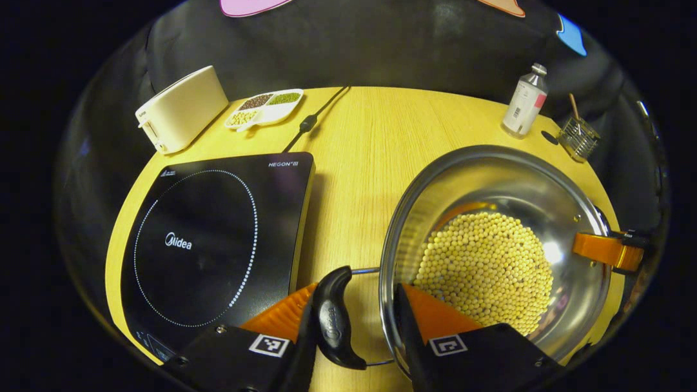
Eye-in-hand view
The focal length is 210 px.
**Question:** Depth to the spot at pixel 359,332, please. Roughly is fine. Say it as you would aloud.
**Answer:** fourteen centimetres

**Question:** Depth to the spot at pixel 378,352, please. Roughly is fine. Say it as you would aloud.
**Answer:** thirteen centimetres

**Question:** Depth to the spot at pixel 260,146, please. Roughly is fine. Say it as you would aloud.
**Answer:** twenty-nine centimetres

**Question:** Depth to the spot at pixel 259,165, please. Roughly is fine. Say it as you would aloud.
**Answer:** twenty centimetres

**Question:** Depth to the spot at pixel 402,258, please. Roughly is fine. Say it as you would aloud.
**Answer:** fifteen centimetres

